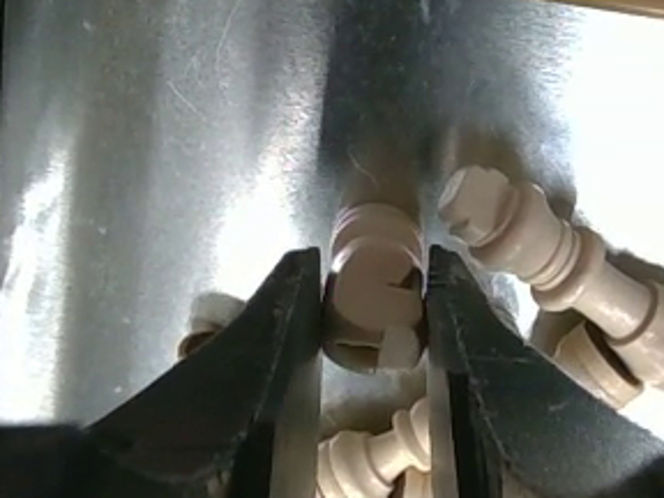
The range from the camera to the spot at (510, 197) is 14.5 cm.
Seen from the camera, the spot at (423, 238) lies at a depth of 15.5 cm.
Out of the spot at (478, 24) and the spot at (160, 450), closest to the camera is the spot at (160, 450).
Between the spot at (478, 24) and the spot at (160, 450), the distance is 10.0 cm.
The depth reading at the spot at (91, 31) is 15.3 cm.
